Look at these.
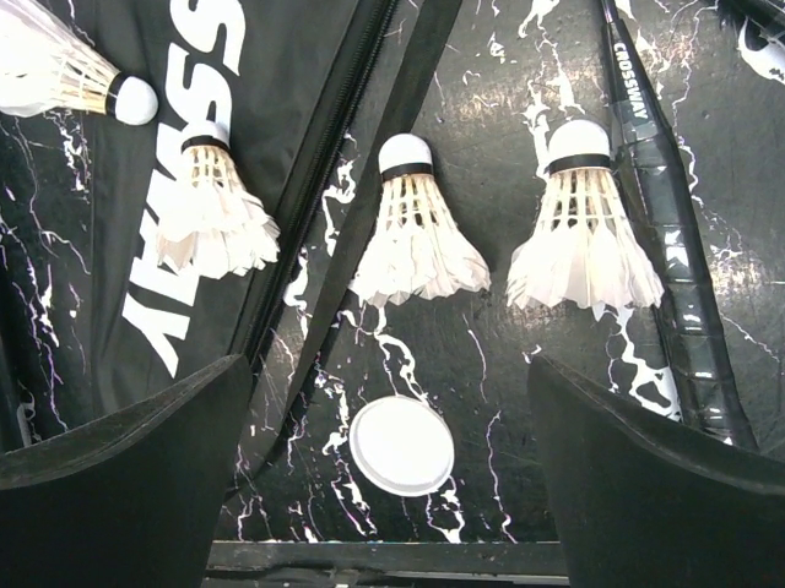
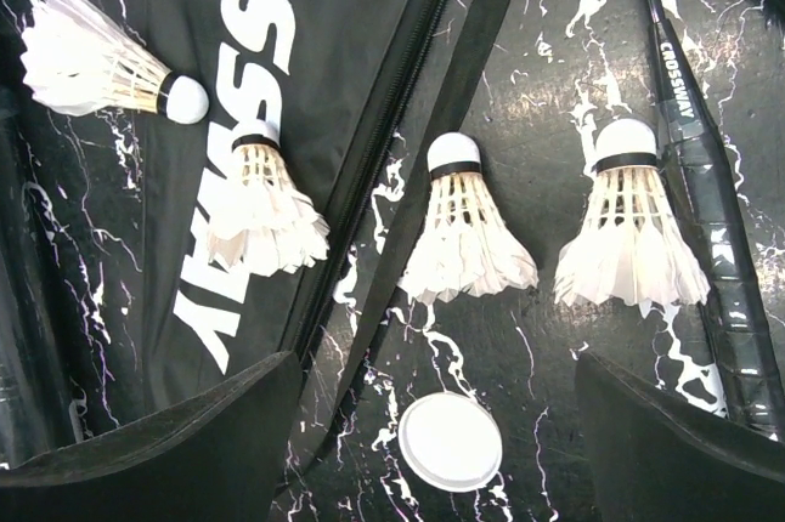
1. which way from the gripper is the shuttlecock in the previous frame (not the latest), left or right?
Left
